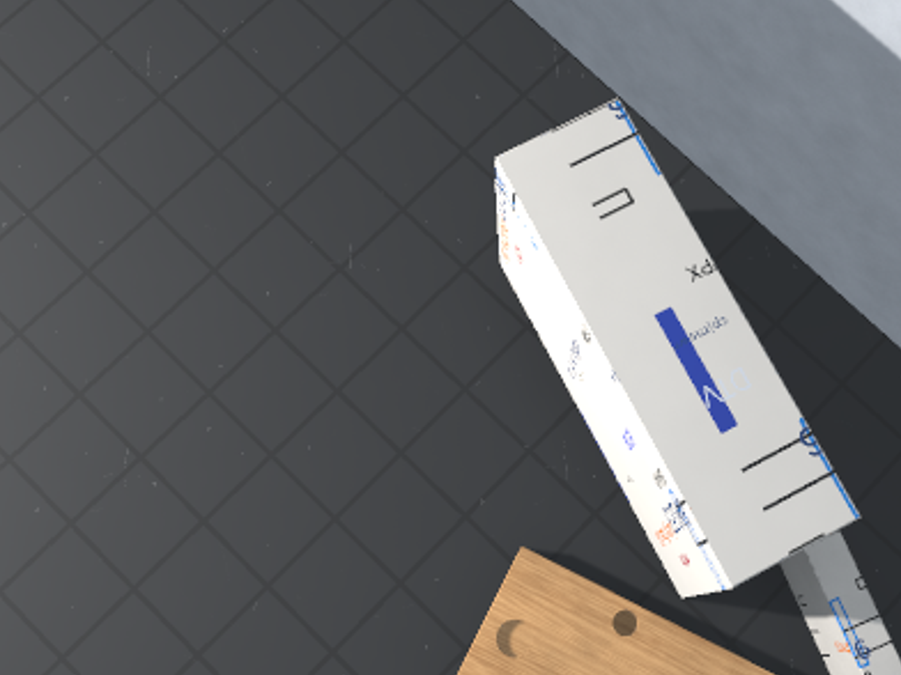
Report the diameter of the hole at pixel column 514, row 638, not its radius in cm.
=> 2 centimeters
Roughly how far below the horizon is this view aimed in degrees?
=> 76°
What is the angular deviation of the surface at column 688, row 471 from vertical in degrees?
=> 90°
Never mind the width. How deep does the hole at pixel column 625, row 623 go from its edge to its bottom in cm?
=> 1 centimeter
